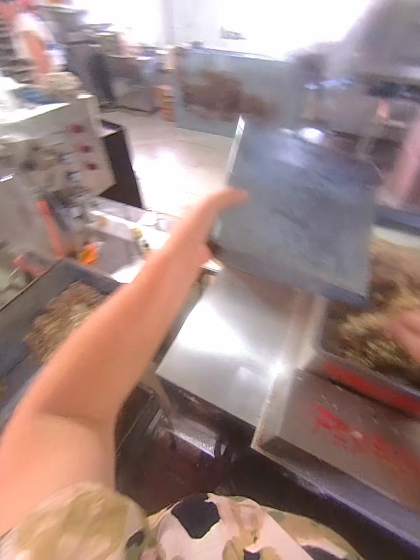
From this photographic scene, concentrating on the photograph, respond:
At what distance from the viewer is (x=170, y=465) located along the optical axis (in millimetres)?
1169

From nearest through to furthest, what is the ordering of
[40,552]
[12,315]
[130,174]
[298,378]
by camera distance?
[40,552] → [298,378] → [12,315] → [130,174]

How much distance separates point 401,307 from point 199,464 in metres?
1.15

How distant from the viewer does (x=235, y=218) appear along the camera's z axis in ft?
1.21

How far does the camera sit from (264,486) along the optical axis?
1.01 metres

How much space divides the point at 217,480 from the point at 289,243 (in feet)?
3.98

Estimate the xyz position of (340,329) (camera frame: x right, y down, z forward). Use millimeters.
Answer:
(234, 88, 433)

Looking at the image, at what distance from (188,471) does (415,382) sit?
3.690ft

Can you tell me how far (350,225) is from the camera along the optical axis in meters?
0.40

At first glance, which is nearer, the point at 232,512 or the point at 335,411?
the point at 232,512

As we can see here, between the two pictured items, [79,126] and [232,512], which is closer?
[232,512]

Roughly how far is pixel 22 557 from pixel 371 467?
43.1 cm

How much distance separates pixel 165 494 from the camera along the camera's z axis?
1102 mm

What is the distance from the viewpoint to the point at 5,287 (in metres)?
2.17

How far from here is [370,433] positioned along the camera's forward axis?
0.39 metres

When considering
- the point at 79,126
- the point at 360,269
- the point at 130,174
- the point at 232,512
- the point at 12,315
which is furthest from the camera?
the point at 130,174

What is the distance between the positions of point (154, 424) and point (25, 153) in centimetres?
135.1

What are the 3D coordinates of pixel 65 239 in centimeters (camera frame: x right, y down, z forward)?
(-63.5, -17.7, 105.8)

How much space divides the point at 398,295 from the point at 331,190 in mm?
257

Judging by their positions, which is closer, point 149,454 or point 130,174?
point 149,454

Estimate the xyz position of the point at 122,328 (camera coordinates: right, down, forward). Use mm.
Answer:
(-90, 51, 249)

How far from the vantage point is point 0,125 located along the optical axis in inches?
29.86

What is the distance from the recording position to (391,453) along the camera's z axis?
1.219ft
